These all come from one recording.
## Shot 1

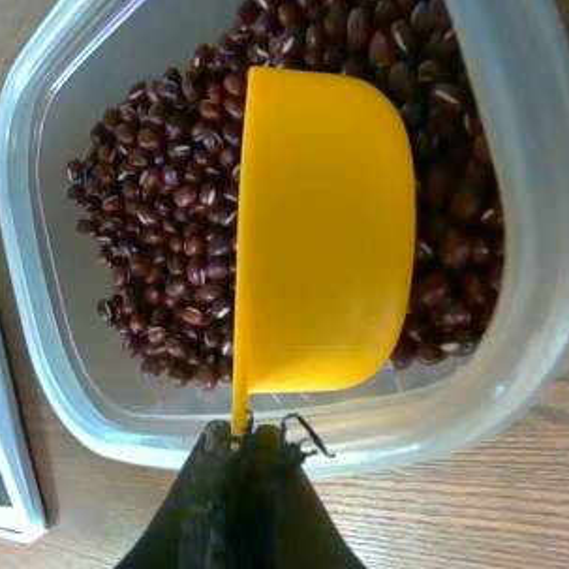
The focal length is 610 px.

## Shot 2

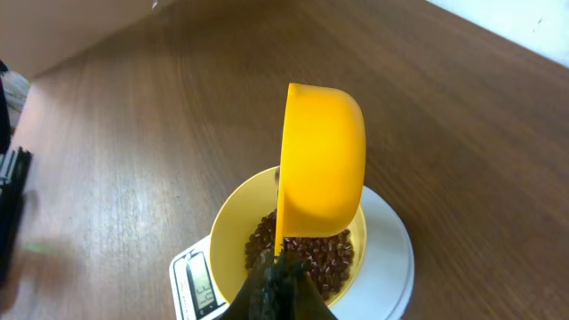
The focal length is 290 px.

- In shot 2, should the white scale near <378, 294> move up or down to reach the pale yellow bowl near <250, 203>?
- Up.
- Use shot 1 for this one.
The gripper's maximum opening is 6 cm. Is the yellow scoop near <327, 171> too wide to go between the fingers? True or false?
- False.
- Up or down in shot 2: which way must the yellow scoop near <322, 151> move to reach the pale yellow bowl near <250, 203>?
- Down.
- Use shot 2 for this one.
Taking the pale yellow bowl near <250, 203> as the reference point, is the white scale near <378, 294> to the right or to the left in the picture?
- Right.
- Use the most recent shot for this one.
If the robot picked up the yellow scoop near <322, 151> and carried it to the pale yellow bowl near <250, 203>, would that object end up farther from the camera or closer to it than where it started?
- Farther.
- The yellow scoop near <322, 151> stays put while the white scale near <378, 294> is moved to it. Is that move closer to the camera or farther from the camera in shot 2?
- Closer.
